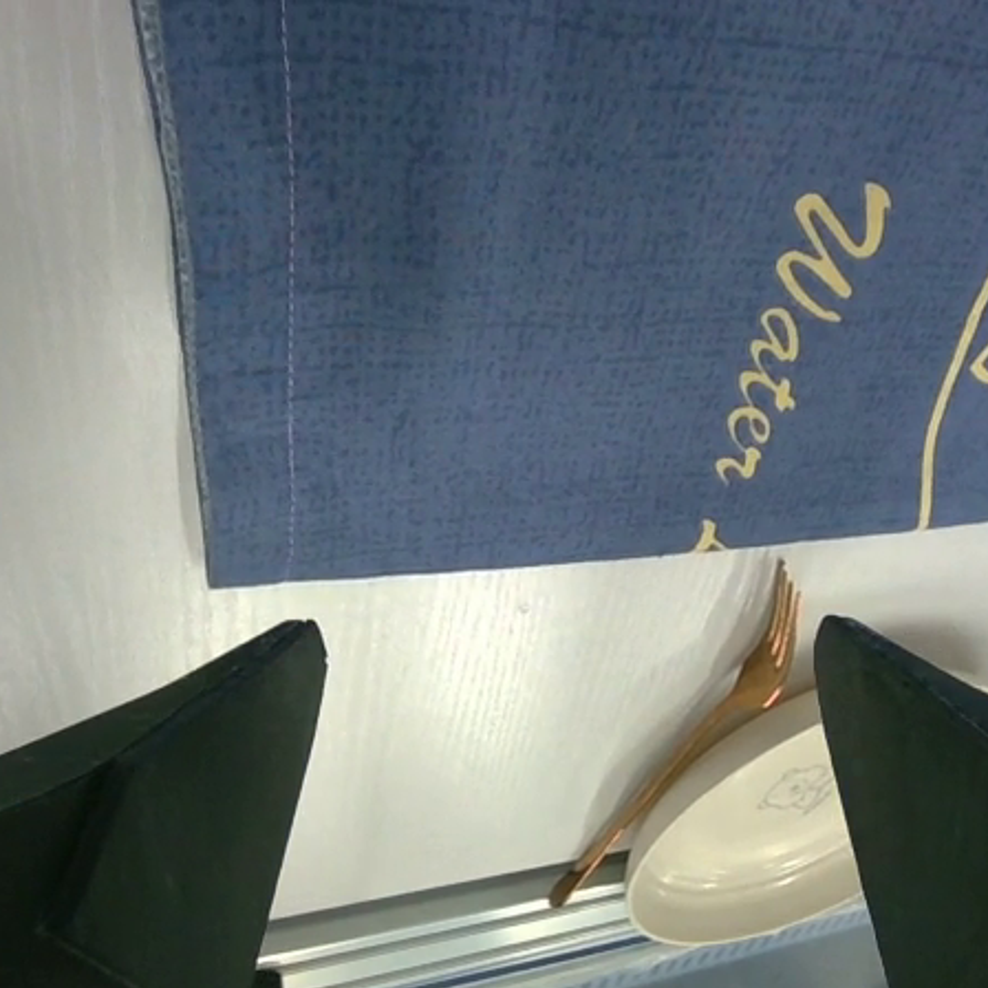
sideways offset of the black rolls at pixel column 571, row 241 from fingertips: can't see any black rolls
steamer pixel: not in view
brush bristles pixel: no brush bristles in this image
